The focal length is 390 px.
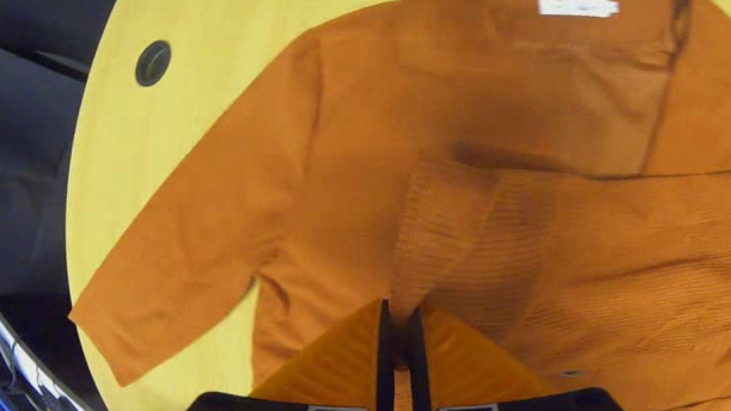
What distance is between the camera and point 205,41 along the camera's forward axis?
0.322m

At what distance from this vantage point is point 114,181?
1.227 ft

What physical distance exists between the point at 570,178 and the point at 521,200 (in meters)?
0.042

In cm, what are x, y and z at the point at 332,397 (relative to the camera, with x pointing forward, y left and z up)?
(9.0, 1.0, -5.9)

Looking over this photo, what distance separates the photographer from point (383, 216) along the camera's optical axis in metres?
0.255

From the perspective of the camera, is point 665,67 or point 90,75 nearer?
point 665,67

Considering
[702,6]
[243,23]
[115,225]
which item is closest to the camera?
[702,6]

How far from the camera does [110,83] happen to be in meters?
0.378

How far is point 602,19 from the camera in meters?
0.209

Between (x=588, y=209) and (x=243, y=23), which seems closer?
(x=588, y=209)

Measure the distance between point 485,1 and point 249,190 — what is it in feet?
0.810

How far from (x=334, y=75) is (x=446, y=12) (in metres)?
0.098

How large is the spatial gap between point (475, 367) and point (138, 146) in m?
0.393

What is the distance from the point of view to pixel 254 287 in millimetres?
308

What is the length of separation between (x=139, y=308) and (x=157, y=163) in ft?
0.643

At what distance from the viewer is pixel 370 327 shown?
13.2 centimetres

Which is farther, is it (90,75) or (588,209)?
(90,75)

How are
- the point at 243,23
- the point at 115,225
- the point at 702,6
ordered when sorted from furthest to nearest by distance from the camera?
the point at 115,225
the point at 243,23
the point at 702,6

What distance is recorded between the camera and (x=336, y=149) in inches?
10.45

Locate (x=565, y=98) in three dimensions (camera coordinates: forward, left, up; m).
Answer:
(0.225, -0.136, 0.078)

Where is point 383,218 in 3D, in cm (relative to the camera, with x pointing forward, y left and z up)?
(25.5, -1.2, -1.0)

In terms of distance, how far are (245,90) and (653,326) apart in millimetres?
368

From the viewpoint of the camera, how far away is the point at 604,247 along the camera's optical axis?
0.202 metres
